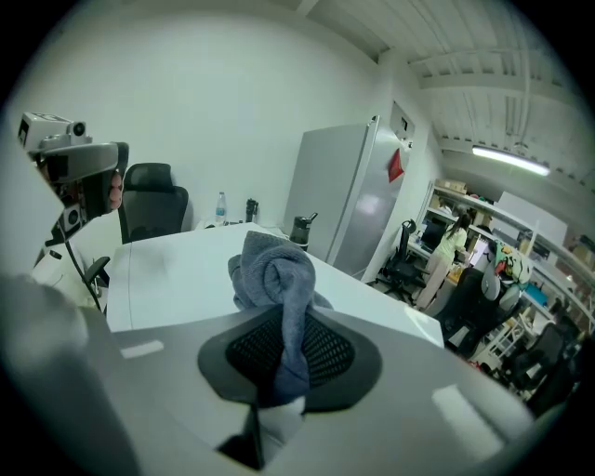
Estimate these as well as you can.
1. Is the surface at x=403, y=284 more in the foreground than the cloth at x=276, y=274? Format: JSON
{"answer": false}
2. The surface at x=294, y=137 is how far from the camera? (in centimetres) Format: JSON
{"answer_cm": 90.1}
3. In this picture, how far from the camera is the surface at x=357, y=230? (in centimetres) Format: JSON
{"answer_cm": 67.0}
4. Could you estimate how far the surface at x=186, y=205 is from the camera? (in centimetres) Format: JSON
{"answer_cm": 76.5}
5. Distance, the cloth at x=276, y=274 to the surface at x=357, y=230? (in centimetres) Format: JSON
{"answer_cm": 65.2}
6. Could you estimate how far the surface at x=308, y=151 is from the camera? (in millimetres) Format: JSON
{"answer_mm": 806}
